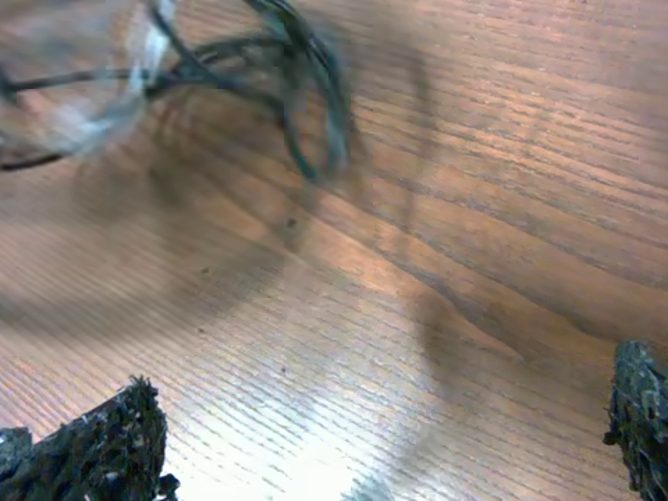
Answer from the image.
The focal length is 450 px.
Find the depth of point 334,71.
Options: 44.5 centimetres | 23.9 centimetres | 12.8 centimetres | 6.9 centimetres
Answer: 23.9 centimetres
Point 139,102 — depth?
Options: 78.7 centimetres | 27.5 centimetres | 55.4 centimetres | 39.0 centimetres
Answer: 27.5 centimetres
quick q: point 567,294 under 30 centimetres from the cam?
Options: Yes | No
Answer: Yes
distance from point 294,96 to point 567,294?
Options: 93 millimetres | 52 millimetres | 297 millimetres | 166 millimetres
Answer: 166 millimetres
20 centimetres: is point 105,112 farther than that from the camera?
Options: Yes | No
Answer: Yes
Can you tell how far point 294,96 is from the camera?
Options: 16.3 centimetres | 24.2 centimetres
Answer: 24.2 centimetres
